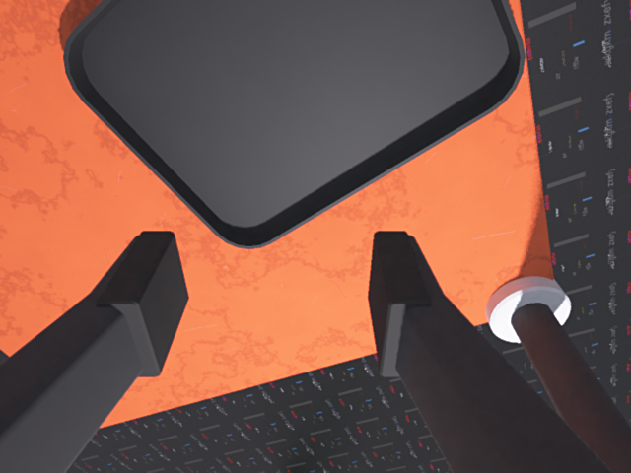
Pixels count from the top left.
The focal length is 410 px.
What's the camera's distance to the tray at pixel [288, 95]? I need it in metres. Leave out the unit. 0.349
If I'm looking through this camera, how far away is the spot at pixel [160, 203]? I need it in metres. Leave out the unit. 0.411
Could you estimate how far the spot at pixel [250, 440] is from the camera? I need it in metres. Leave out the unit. 2.264
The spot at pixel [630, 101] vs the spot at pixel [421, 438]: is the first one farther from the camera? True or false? False.
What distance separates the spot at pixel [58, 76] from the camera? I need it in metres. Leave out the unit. 0.343
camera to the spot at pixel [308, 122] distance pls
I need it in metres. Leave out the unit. 0.362
